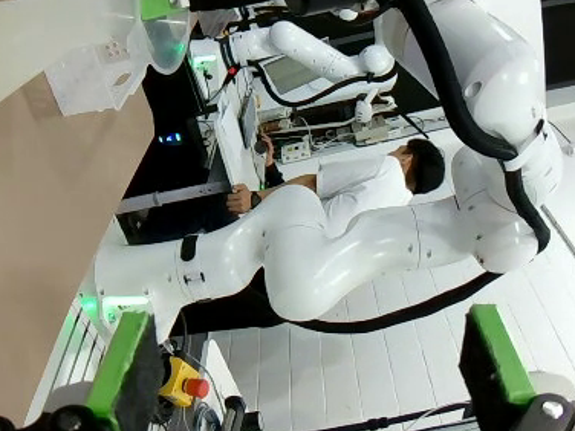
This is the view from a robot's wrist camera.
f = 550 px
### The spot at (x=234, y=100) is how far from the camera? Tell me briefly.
223 cm or so.

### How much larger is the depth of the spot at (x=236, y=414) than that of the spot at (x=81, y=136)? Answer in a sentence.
My estimate is 51 cm.

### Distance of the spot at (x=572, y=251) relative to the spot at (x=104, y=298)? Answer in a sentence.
I'd say 328 cm.

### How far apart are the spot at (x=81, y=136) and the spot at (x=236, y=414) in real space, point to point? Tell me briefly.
Just about 76 cm.

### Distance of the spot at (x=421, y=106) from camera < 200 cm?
No.

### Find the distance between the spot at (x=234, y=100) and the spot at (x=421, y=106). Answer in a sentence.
It's about 342 cm.

